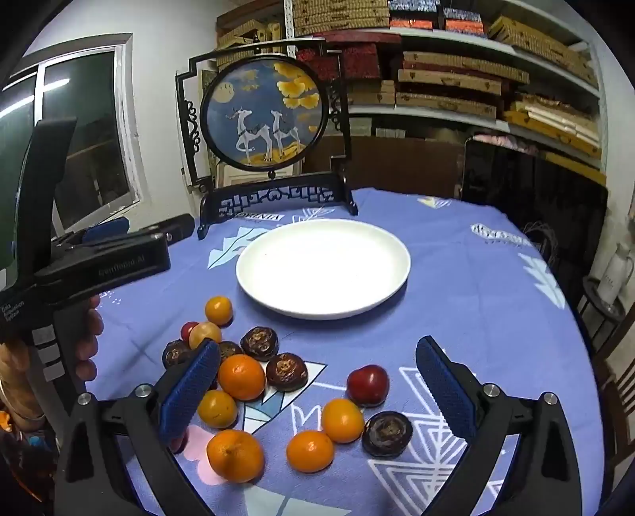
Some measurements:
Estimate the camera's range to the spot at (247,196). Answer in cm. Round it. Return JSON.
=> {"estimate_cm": 58}
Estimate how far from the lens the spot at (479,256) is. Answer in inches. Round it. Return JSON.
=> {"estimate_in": 15}
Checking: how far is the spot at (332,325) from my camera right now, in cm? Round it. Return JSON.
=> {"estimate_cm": 29}
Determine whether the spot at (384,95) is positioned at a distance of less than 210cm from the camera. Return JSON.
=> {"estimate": true}
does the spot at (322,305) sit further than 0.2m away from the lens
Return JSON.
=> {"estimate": true}
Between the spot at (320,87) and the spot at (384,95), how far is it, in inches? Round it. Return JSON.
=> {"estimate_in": 29}
